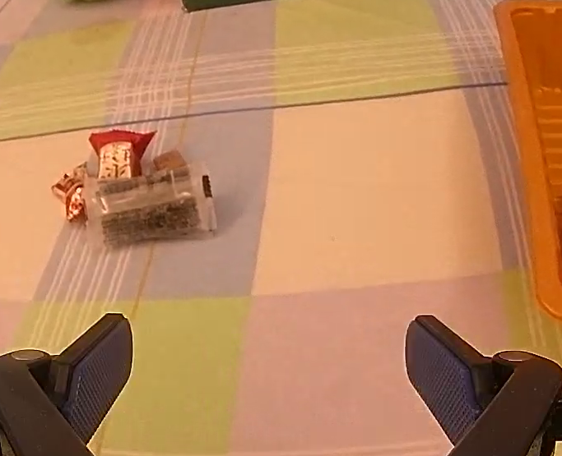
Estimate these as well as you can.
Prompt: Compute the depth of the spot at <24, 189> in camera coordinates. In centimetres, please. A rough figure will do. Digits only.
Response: 47

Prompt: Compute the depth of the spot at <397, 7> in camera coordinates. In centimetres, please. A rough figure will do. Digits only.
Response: 55

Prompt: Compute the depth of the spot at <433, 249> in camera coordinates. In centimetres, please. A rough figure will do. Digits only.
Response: 37

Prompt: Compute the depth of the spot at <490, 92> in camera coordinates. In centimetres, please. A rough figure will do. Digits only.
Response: 45

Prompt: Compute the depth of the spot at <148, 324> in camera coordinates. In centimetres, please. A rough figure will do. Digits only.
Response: 36

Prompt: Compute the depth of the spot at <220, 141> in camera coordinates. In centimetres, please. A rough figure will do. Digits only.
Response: 46

